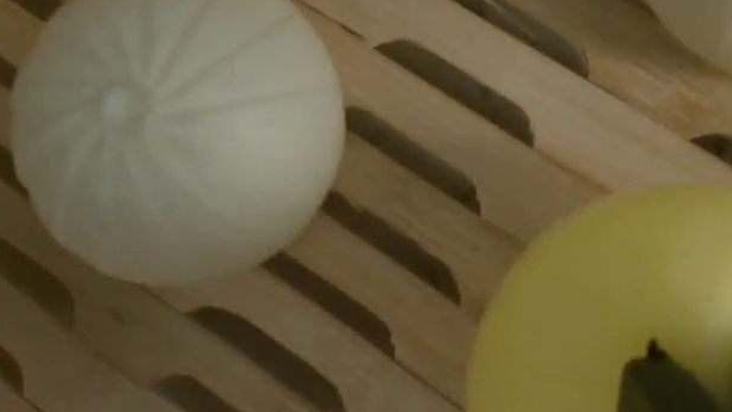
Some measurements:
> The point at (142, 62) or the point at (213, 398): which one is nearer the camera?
I'd say the point at (142, 62).
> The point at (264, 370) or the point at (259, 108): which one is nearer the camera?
I'd say the point at (259, 108).
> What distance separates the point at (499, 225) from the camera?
About 183 mm.
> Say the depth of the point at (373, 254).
Around 184 mm.
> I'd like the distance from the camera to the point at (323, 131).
I'd say 165 mm.
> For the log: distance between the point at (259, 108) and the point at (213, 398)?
57 mm or so.
